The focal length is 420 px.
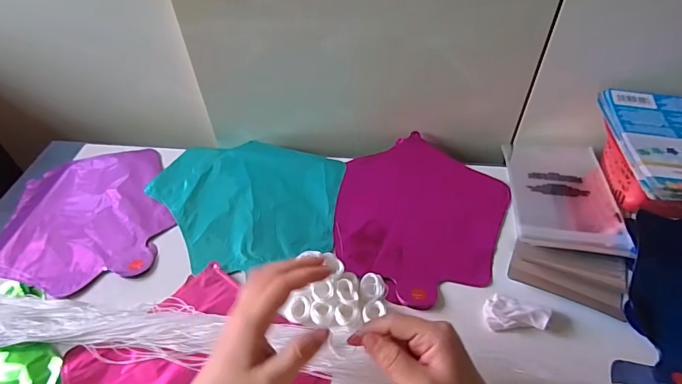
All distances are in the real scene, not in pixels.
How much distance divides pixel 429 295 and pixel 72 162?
556mm

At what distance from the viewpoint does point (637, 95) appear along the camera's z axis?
53.1 cm

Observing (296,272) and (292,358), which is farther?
(296,272)

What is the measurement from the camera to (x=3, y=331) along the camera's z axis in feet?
1.374

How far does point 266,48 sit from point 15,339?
59.2 centimetres

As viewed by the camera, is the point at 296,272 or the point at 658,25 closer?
the point at 296,272

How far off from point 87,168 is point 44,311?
0.826 ft

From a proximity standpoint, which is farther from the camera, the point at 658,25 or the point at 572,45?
the point at 572,45

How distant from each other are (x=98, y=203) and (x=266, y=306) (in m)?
0.377

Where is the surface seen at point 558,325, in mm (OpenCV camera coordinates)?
(221, 136, 425)

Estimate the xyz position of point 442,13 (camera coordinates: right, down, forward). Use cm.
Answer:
(16.9, -29.6, 69.0)

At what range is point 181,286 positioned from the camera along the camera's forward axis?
0.463 metres

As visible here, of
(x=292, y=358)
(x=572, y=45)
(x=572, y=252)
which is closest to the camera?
(x=292, y=358)

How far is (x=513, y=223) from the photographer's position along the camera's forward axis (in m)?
0.514

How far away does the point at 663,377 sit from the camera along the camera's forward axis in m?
0.381

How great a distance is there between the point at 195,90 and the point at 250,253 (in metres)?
0.276

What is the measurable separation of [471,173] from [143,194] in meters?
0.447

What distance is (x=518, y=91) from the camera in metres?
0.640

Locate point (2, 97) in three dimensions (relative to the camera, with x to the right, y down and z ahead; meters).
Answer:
(-0.644, -0.181, 0.795)

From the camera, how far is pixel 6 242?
1.714ft

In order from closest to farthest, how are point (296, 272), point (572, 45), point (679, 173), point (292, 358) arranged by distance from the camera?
point (292, 358), point (296, 272), point (679, 173), point (572, 45)

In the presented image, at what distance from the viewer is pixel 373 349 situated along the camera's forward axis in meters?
0.303

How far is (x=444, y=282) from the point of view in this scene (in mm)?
462
